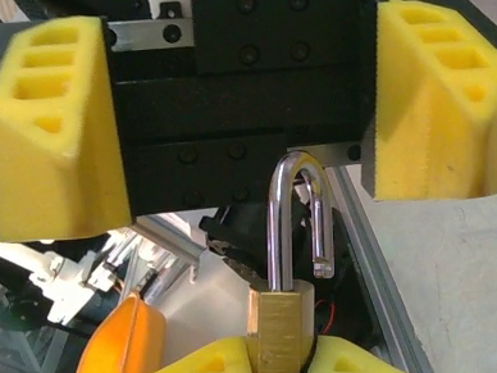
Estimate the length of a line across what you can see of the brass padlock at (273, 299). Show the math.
Actual span: about 1.0 cm
Edge pixels: (250, 295), (312, 307)
Span in pixels = sqrt((312 - 250)^2 + (307 - 295)^2) = 63 px
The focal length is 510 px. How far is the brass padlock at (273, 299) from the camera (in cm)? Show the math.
Depth = focal length * actual span / span in pixels = 510 * 1.0 / 63 = 8.1 cm
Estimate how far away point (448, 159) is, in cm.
10.3
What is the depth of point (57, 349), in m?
3.402
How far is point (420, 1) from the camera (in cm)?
13.8
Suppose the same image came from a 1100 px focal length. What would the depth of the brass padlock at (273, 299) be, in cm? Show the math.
Depth = focal length * actual span / span in pixels = 1100 * 1.0 / 63 = 17.5 cm
